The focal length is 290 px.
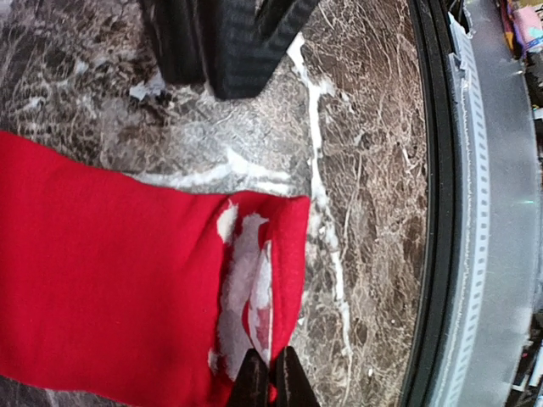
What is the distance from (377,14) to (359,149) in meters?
0.107

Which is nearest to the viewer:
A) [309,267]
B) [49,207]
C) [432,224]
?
[49,207]

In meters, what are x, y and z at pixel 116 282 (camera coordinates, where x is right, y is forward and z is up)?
(-0.048, 0.083, -0.025)

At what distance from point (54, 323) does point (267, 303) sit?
0.229 feet

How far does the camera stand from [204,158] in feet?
0.343

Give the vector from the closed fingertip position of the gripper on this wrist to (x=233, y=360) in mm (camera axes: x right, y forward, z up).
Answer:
(-13, 1, -3)

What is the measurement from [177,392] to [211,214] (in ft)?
0.219

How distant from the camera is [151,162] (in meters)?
0.095

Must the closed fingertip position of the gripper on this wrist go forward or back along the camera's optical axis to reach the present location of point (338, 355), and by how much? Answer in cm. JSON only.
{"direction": "forward", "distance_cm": 4.4}

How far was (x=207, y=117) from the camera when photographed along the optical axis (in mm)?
105

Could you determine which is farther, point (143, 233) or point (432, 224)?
point (432, 224)

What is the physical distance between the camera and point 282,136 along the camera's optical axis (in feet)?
0.396

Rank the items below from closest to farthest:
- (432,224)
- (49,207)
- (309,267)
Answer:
(49,207) → (309,267) → (432,224)

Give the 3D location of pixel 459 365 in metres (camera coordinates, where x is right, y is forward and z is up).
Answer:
(0.185, 0.205, -0.153)

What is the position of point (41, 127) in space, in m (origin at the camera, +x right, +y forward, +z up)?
(-0.075, 0.076, 0.026)

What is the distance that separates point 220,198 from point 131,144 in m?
0.037

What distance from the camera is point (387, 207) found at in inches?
5.98

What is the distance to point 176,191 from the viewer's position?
9.6 centimetres

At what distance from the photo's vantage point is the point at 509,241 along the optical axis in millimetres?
270

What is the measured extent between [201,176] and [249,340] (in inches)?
2.34

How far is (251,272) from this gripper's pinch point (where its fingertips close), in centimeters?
3.0

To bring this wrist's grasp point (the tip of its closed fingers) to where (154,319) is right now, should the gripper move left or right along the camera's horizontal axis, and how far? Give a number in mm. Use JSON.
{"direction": "left", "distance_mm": 39}

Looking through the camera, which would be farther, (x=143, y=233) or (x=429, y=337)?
(x=429, y=337)

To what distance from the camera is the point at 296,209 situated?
0.313ft

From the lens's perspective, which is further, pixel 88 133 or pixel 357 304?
pixel 357 304

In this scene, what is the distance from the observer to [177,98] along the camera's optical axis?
0.100 metres

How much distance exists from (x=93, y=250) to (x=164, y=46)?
64mm
